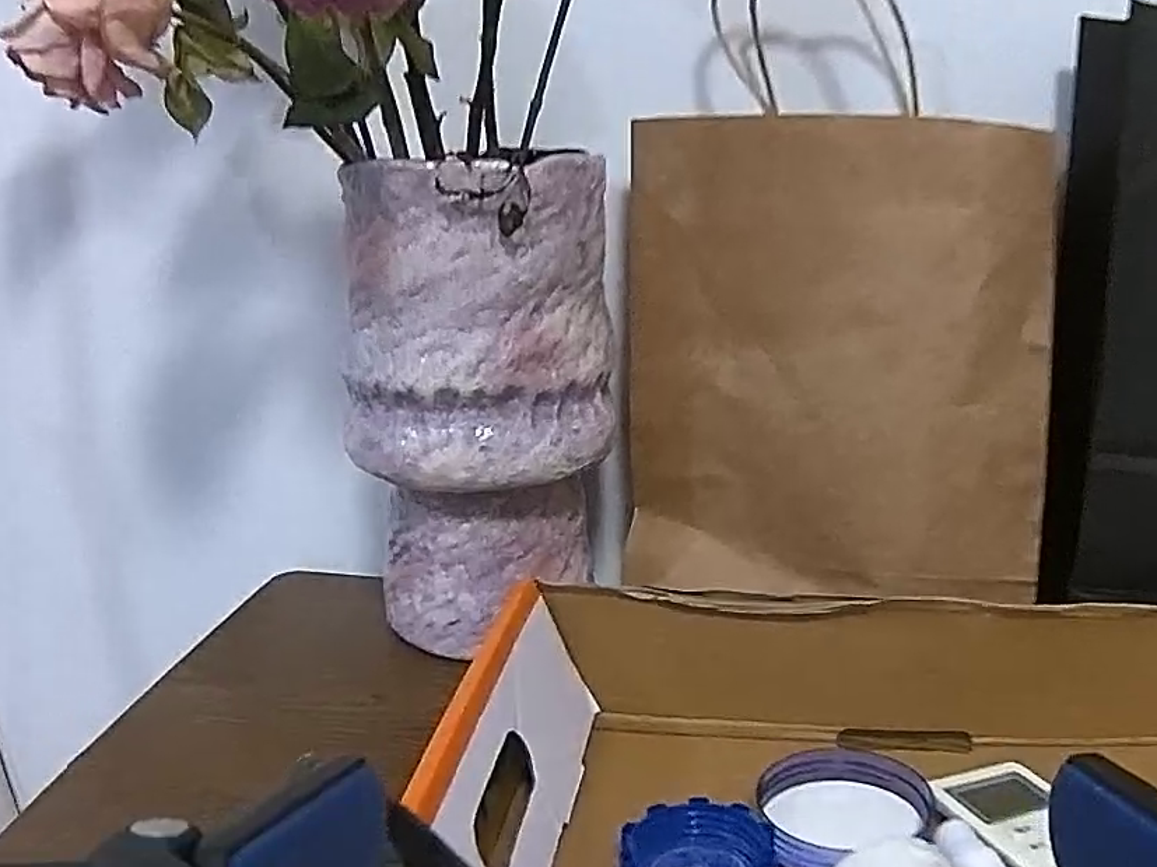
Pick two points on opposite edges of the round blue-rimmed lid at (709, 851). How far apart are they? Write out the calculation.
Actual span ~ 5.2 cm
Edge pixels: (621, 836), (773, 863)
Apparent span = sqrt((773 - 621)**2 + (863 - 836)**2) = 154 px
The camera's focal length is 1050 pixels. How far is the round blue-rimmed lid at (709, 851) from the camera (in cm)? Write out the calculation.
Depth = focal length * actual span / apparent span = 1050 * 5.2 / 154 = 35.5 cm
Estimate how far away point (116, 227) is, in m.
0.555
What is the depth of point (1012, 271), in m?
0.456
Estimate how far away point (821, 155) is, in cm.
45.6
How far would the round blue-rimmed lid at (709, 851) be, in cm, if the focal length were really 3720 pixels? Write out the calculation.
Depth = focal length * actual span / apparent span = 3720 * 5.2 / 154 = 125.6 cm
